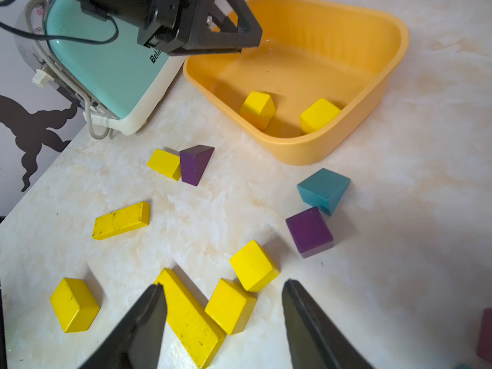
[request] For someone opposite the camera, to bring the purple block at (312, 237) closer to the cube at (76, 306), should I say move it to your right or left?
[reply] right
[request] Would shifting the purple block at (312, 237) to the right, in the camera's view, reduce its clearance from the cube at (76, 306)?
[reply] no
[request] Reading the photo row by row from the top, which of the cube at (76, 306) or the purple block at (312, 237) would you reach first?
[reply] the purple block
